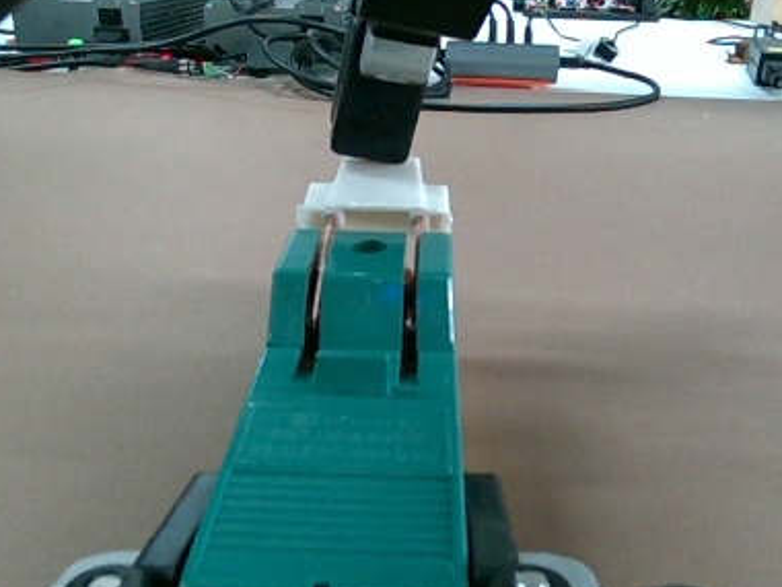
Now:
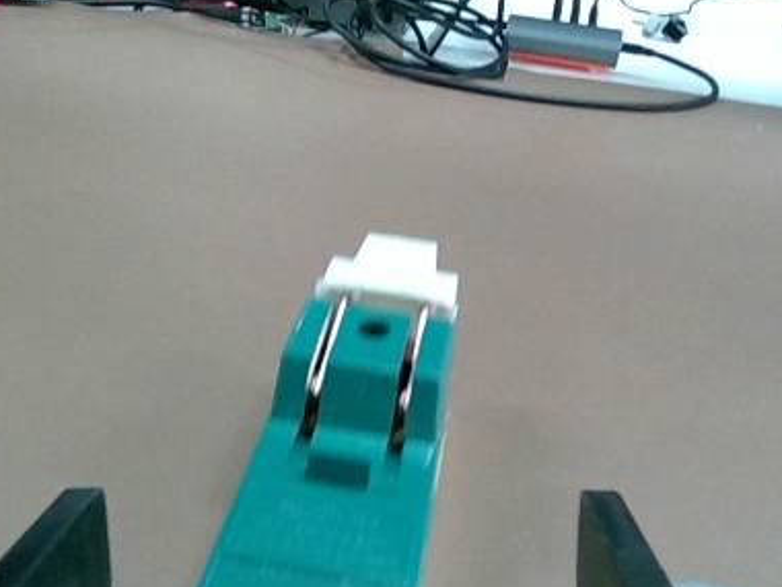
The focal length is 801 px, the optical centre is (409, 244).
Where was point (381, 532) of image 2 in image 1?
[410, 432]
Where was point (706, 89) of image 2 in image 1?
[648, 90]
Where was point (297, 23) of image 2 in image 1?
[236, 71]
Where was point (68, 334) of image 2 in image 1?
[28, 335]
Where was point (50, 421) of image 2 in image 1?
[15, 411]
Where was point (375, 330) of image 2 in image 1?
[368, 249]
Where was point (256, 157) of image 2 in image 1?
[211, 174]
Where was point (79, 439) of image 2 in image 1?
[49, 424]
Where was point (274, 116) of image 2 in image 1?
[225, 141]
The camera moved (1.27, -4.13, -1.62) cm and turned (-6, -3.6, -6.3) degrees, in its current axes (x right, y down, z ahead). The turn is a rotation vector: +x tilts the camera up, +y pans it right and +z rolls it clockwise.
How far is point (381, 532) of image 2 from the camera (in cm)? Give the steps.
In image 1: (410, 432)
Lens distortion: small
With the camera's turn undone = (410, 432) rotated by (6, 3.6, 6.3) degrees = (444, 347)
Parallax in y = 347 - 532 = -185 px
Pixels from centre = 347 - 244 = 103 px
Depth = (focal length * move down - pixels from centre * move ahead) / parallax = (801 * (-4.13) - 103 * (-1.62)) / (-185) = (-3308.13 - (-166.86)) / (-185) = -3141.27 / (-185) = 17.0 cm
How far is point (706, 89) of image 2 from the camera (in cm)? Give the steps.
In image 1: (648, 90)
Lens distortion: small
With the camera's turn undone = (648, 90) rotated by (6, 3.6, 6.3) degrees = (732, 28)
Parallax in y = 28 - 89 = -61 px
Pixels from centre = 28 - 244 = -216 px
Depth = (focal length * move down - pixels from centre * move ahead) / parallax = (801 * (-4.13) - (-216) * (-1.62)) / (-61) = (-3308.13 - 349.92) / (-61) = -3658.05 / (-61) = 60.0 cm
